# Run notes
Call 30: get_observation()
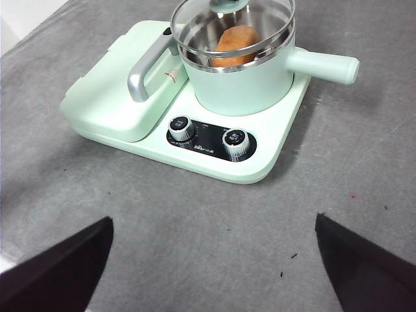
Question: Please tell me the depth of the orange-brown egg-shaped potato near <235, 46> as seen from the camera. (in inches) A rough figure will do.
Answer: 15 inches

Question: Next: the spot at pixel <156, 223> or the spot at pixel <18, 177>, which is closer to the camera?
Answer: The spot at pixel <156, 223>

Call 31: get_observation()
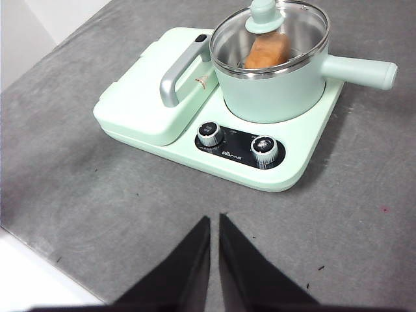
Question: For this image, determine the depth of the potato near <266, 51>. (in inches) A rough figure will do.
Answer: 15 inches

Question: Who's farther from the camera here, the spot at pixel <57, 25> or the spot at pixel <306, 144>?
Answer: The spot at pixel <57, 25>

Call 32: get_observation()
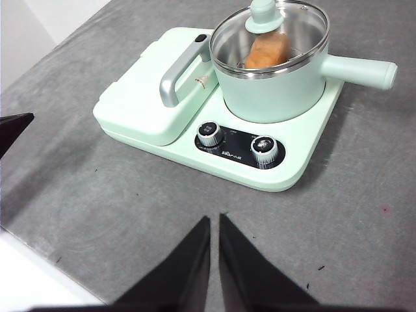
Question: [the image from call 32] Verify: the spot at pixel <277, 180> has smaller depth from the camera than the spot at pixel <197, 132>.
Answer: Yes

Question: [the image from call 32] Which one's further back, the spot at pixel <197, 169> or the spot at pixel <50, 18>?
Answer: The spot at pixel <50, 18>

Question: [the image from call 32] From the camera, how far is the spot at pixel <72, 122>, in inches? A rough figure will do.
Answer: 25 inches

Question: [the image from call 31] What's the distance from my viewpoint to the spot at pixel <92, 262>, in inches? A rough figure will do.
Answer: 16 inches

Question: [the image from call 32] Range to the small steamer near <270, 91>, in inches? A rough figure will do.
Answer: 14 inches

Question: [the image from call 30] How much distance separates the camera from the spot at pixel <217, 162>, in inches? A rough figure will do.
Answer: 15 inches

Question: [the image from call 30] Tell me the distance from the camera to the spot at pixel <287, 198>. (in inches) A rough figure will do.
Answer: 15 inches

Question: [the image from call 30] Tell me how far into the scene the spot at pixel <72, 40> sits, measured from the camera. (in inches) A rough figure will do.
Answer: 30 inches

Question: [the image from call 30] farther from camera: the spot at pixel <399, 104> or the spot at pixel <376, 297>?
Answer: The spot at pixel <399, 104>

